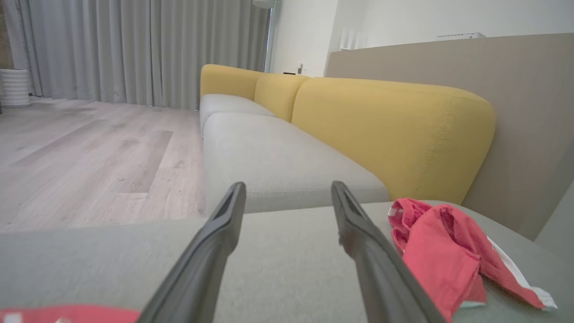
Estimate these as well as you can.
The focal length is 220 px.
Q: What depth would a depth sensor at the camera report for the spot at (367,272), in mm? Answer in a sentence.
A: I'd estimate 68 millimeters.
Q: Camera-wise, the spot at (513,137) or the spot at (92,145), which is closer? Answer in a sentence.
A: The spot at (513,137) is closest.
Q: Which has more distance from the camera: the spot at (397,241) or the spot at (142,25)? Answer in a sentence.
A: The spot at (142,25) is farther.
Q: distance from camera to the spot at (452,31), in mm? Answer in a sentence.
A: That's 1100 millimeters.
